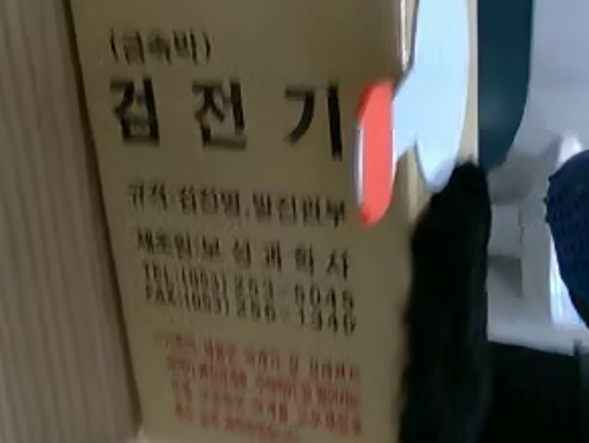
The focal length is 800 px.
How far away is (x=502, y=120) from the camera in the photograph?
661mm

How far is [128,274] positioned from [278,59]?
3.75 inches

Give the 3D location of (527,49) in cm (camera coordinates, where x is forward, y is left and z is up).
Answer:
(65.7, -19.6, 14.5)

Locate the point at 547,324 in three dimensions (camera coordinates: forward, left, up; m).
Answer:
(2.303, -0.729, -0.295)

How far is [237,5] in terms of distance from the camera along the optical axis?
20.6cm

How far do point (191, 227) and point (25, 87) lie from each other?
0.063m

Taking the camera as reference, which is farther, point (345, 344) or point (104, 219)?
point (104, 219)

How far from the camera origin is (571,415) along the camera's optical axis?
106.6cm

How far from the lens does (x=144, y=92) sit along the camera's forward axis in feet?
0.752

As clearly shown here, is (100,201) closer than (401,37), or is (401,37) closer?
(401,37)

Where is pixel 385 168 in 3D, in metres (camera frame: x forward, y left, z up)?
(0.183, -0.021, 0.012)

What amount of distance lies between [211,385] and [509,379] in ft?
3.034

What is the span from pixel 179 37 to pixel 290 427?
0.419ft

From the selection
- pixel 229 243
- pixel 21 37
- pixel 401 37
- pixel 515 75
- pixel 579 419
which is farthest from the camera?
pixel 579 419

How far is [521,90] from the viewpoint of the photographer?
66.2 centimetres

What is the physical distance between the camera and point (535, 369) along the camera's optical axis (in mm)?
1113

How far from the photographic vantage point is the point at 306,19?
0.654ft

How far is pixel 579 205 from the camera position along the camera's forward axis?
10.5cm

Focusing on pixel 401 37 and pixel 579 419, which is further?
pixel 579 419

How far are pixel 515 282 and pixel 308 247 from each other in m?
2.246

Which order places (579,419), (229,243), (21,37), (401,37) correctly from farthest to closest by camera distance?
1. (579,419)
2. (229,243)
3. (21,37)
4. (401,37)

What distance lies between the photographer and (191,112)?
0.225 meters

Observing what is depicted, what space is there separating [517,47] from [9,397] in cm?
53.7
